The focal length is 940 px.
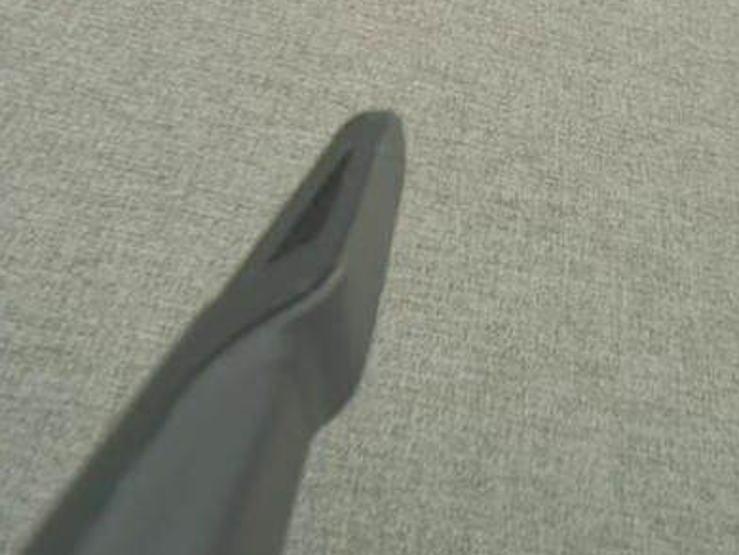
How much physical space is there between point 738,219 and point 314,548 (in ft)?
0.408

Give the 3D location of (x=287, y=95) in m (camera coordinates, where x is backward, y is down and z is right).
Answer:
(-0.226, -0.044, -0.019)

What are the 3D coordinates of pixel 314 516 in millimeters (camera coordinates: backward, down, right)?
(-176, 40, -8)

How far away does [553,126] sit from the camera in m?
0.231

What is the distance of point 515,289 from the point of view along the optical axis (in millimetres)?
203

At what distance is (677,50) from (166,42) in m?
0.141

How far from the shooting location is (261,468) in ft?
0.250

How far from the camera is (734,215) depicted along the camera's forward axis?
0.726 ft

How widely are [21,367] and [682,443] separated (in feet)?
0.411

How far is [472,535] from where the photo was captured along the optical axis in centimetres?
17.7

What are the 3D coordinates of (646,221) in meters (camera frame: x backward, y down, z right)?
(-0.217, -0.013, 0.066)

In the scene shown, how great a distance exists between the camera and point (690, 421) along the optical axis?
0.628 ft

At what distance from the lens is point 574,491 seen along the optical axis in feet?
0.599

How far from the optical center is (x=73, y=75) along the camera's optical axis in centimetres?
22.2

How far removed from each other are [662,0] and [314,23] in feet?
0.362

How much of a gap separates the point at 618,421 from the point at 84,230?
0.114 metres

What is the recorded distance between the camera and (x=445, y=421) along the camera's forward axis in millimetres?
187
